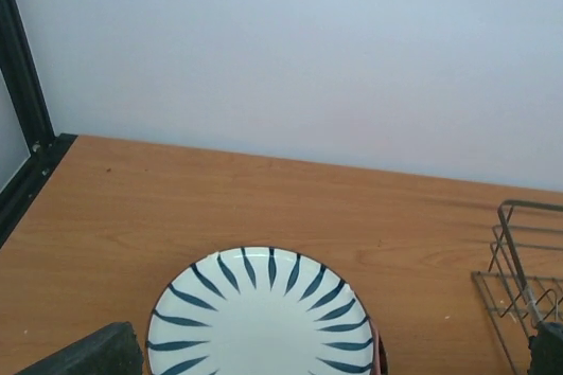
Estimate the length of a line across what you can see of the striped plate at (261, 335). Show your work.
Actual size: about 19.7 cm
Edges: (146, 346), (373, 346)
Size in the image = 373 - 146 = 227 px
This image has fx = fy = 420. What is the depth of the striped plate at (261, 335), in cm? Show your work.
Depth = focal length * actual size / size in the image = 420 * 19.7 / 227 = 36.4 cm
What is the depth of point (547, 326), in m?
0.087
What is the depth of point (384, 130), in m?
0.675
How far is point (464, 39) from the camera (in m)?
0.582
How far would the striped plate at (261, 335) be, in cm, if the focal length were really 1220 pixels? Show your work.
Depth = focal length * actual size / size in the image = 1220 * 19.7 / 227 = 105.9 cm
